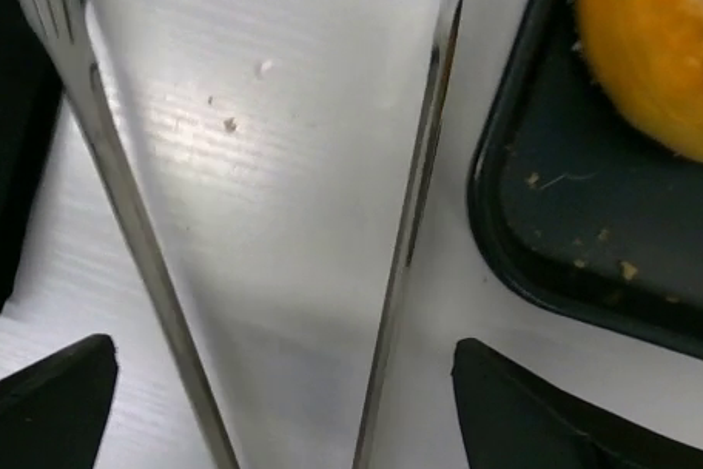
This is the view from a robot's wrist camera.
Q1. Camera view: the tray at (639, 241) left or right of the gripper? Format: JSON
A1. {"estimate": "right"}

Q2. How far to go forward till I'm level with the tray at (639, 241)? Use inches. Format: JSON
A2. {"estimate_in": 2.3}

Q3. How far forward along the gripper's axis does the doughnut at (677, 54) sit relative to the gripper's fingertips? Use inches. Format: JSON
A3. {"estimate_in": 2.6}

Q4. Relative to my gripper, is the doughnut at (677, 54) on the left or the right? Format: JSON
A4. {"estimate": "right"}

